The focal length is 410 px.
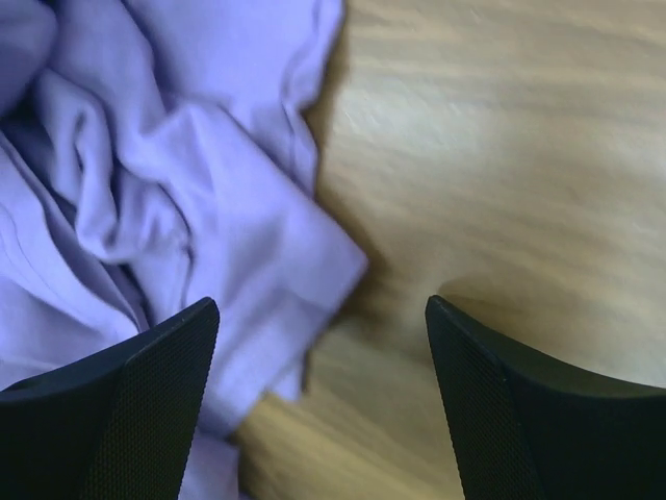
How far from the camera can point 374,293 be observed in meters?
0.16

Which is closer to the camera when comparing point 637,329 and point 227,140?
point 637,329

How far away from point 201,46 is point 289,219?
82mm

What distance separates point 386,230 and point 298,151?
0.154ft

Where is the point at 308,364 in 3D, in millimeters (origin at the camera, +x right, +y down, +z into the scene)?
(-12, 50, 184)

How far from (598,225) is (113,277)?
0.20 meters

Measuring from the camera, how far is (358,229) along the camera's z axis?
0.531ft

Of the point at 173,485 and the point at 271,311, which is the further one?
the point at 271,311

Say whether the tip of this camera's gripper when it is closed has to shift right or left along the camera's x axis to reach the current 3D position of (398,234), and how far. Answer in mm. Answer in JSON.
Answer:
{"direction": "right", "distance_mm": 30}

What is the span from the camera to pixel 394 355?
0.538ft

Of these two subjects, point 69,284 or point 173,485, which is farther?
point 69,284

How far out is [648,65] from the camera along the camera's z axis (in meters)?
0.11

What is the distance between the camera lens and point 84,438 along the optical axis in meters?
0.07

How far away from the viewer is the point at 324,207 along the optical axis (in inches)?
6.58

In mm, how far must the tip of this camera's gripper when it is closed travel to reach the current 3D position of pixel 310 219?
33

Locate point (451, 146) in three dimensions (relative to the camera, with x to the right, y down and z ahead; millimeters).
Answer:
(40, -36, 140)

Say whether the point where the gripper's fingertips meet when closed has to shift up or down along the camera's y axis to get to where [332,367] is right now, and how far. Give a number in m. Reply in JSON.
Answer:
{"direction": "down", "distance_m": 0.031}

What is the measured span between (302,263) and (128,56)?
109 millimetres

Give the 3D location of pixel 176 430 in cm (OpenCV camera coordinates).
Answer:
(-4.3, 4.8, 11.0)

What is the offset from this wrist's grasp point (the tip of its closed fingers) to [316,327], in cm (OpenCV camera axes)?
(-0.2, 1.2, 2.3)

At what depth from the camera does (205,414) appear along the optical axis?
214mm

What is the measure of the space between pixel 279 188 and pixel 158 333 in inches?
2.81

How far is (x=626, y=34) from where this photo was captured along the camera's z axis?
11.4 cm

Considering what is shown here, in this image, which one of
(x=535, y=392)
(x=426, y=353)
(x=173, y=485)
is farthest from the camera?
(x=426, y=353)

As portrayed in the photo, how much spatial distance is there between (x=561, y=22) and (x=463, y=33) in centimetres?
2.8

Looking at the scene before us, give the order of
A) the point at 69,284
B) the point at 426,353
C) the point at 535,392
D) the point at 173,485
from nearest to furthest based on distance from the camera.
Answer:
the point at 535,392 → the point at 173,485 → the point at 426,353 → the point at 69,284

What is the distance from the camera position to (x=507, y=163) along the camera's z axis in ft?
0.44
